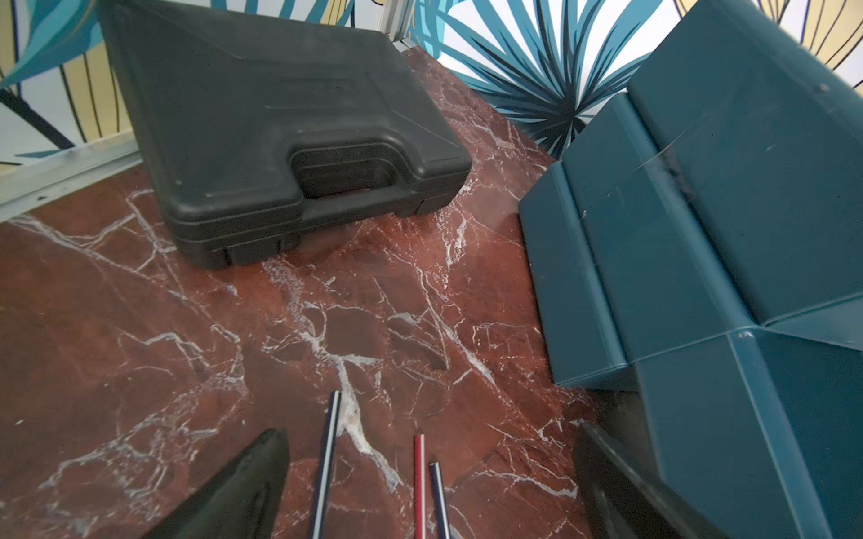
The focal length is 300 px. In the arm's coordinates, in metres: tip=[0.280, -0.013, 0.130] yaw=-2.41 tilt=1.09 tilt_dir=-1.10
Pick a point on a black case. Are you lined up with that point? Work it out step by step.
Black case: pixel (295, 135)
Going straight down, the gripper lands at: (343, 455)
Error right in the picture: about -0.073 m
Error up in the picture: about 0.175 m
Picture right, in the arm's axes = (cos(yaw), sin(yaw)) = (cos(-2.41), sin(-2.41)) = (-0.744, -0.668)
Picture up, in the arm's axes = (-sin(yaw), cos(yaw)) = (0.668, -0.744)
Move = error right * picture right + error up * picture up = -0.073 * (-0.744, -0.668) + 0.175 * (0.668, -0.744) = (0.171, -0.081) m
Target = tip + move = (0.280, -0.013) + (0.171, -0.081) = (0.451, -0.094) m
Length of the move = sqrt(0.171^2 + (-0.081)^2) = 0.189 m
Lined up (within 0.02 m)? 0.189 >= 0.02, so no
